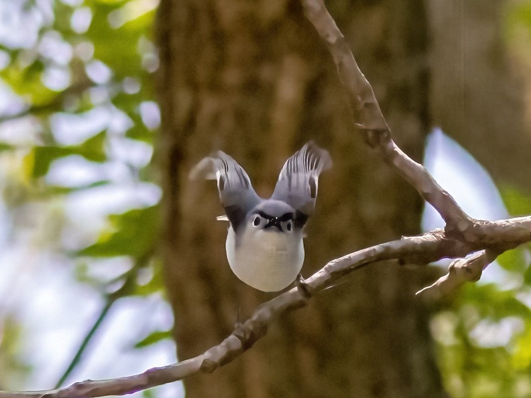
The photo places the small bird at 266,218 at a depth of 51.1 centimeters.
